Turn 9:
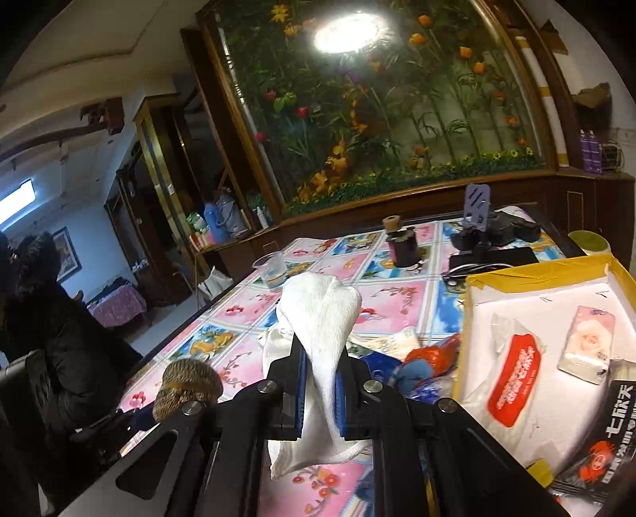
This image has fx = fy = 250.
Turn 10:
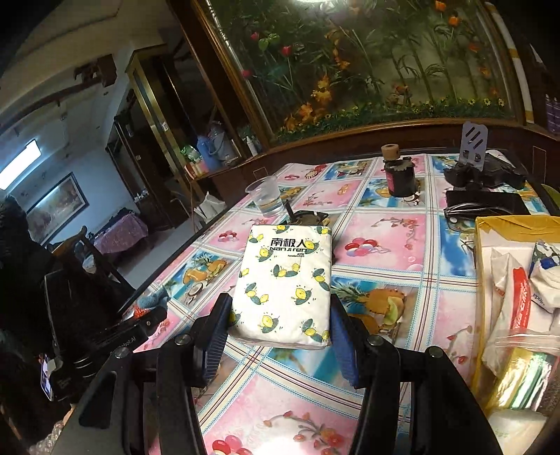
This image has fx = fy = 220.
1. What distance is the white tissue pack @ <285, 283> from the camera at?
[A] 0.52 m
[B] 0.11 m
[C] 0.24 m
[B]
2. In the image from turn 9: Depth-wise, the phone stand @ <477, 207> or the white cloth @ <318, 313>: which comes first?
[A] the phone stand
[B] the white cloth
[B]
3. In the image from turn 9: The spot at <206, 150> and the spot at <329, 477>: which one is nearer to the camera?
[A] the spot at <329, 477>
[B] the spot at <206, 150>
[A]
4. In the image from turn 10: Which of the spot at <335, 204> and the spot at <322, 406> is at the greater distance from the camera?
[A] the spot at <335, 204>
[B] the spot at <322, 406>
[A]
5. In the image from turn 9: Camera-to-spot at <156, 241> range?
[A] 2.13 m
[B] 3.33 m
[B]
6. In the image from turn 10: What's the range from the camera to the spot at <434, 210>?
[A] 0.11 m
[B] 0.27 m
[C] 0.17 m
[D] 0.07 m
[B]
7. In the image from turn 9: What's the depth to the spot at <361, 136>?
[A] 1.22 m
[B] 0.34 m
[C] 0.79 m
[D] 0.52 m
[A]
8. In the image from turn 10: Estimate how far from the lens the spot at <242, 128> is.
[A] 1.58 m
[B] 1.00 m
[A]
